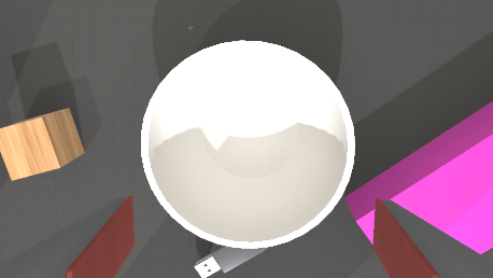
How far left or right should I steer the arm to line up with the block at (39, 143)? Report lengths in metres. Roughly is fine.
left by 0.10 metres
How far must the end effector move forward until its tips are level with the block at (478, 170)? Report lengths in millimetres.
~57 millimetres
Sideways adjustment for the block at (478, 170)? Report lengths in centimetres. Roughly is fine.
right by 10 centimetres
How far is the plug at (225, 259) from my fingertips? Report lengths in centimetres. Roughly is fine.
~10 centimetres
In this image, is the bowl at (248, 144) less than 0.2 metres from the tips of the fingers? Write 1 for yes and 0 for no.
1
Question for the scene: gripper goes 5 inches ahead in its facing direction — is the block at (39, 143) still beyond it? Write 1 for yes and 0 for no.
0
